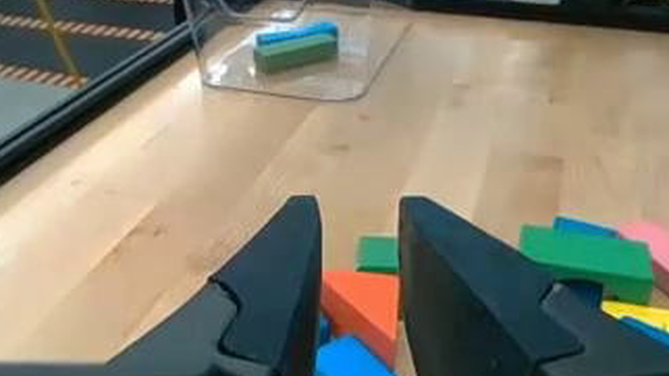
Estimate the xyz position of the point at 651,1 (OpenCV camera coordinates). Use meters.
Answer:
(0.323, -0.192, 0.692)

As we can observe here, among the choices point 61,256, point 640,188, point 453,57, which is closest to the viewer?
point 61,256

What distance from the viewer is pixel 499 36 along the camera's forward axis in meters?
0.664

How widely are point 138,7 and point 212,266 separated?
3.184 m

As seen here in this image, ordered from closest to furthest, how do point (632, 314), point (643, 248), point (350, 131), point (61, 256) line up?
1. point (632, 314)
2. point (643, 248)
3. point (61, 256)
4. point (350, 131)

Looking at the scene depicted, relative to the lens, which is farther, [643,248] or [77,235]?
[77,235]

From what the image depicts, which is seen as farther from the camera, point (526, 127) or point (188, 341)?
point (526, 127)

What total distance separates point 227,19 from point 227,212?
0.192 metres

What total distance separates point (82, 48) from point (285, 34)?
256.6cm

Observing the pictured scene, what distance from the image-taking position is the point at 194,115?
0.521 m

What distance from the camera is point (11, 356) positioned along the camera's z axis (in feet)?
1.029

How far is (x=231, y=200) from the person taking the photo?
0.423 m

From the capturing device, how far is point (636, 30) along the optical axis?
66.7cm

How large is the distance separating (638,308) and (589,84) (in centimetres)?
29.1

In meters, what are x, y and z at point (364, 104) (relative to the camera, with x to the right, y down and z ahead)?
(0.023, -0.067, 0.535)

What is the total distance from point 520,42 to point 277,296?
62.1 centimetres

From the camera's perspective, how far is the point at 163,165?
0.457m

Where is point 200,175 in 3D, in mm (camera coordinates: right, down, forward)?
(-90, -9, 447)

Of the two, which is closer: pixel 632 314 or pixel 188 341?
pixel 188 341

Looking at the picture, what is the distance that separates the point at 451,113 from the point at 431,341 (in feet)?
1.471

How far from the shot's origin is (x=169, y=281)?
1.175 ft

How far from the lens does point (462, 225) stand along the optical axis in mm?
94

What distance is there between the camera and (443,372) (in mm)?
86
